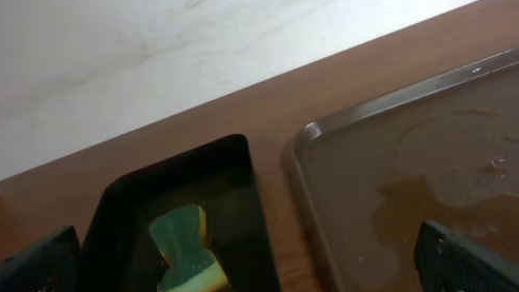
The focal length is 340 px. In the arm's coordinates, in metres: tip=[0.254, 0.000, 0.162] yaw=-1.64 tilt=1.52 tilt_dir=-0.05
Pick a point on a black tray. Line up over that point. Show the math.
Black tray: pixel (124, 209)
Going straight down, the gripper lands: below the image
Gap right in the image ≈ -0.219 m
Gap up in the image ≈ 0.243 m
Image right, in the arm's axes = (cos(yaw), sin(yaw)) = (cos(-1.64), sin(-1.64)) = (-0.069, -0.998)
Image up, in the arm's axes = (-sin(yaw), cos(yaw)) = (0.998, -0.069)
Move = gap right × image right + gap up × image up = -0.219 × (-0.069, -0.998) + 0.243 × (0.998, -0.069) = (0.258, 0.202) m
Target = tip + move = (0.254, 0.000) + (0.258, 0.202) = (0.512, 0.202) m
Distance to move = √(0.258² + 0.202²) = 0.328 m
Lined up already (within 0.02 m)? 0.328 ≥ 0.02, so no
